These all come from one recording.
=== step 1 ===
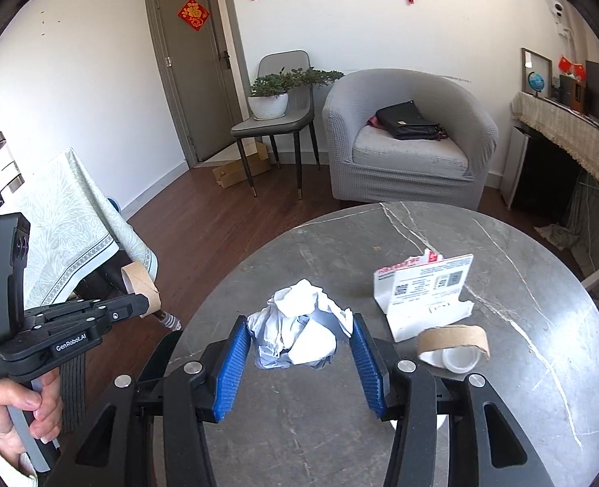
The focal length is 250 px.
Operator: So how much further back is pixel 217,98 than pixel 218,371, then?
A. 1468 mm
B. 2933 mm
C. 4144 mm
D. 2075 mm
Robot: D
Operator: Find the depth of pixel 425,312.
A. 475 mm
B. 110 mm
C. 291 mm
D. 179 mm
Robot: D
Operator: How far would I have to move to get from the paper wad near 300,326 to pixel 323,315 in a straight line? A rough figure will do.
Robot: 11 mm
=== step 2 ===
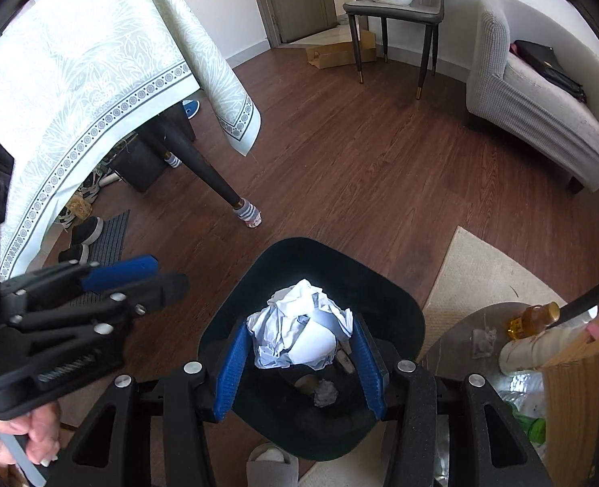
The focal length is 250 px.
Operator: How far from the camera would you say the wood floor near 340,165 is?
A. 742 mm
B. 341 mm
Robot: A
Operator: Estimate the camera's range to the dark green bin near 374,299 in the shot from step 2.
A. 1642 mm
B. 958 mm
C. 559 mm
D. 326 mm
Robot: D
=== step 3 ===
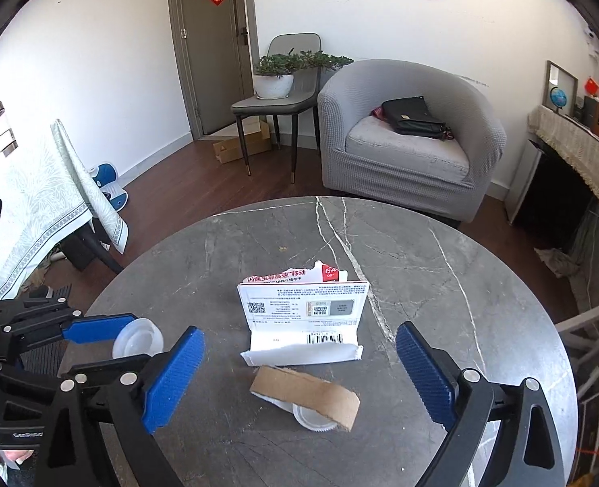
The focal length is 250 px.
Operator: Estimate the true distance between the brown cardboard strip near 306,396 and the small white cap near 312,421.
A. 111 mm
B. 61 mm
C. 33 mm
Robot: C
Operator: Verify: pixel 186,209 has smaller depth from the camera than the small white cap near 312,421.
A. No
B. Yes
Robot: A
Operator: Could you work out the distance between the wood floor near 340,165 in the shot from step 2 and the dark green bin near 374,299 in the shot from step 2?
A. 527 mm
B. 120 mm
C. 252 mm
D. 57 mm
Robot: A
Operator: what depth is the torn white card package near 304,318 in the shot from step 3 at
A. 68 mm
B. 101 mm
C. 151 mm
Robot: C
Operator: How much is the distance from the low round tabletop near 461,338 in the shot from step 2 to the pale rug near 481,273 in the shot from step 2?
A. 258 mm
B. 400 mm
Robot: A
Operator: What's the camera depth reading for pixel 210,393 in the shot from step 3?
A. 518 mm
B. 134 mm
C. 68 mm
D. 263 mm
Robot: B
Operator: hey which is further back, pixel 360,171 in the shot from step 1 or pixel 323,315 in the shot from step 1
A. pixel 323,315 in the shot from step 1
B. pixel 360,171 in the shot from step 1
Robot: B
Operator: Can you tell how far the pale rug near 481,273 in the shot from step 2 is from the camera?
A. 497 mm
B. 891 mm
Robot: A
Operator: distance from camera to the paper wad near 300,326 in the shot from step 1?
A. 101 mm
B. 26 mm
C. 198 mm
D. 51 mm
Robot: A
